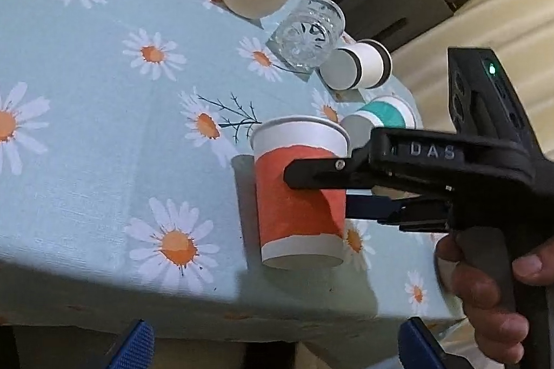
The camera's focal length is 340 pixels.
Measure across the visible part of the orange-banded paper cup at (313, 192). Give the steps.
Real size ~ 5.8 cm
Opposite edges: (256, 192), (345, 192)
Apparent size = 345 - 256 = 89 px
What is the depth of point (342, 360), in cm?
59.6
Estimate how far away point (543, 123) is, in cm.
78.6
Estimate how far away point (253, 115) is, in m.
0.278
